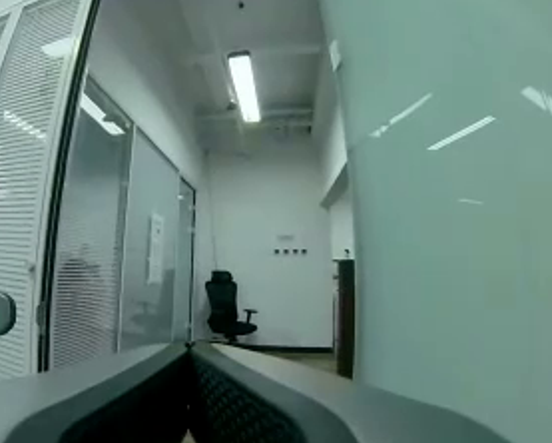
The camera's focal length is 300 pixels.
Prompt: What's the straight distance from the surface at (64,122) over to the surface at (266,328) in metres?
Response: 3.35

Prompt: What's the camera's distance to the surface at (224,230) in metres?
Response: 3.72

Prompt: Let me know the depth of the surface at (56,202). Give it in metres.
Response: 0.69

Prompt: Depth reading at the surface at (212,282) in metres?
Response: 3.39

Prompt: Estimate the camera's range to the surface at (52,182). Give it in metres.
Response: 0.68

Prompt: Let me check the distance from the surface at (224,230) to the surface at (52,182). Give it in metres.
Response: 3.04

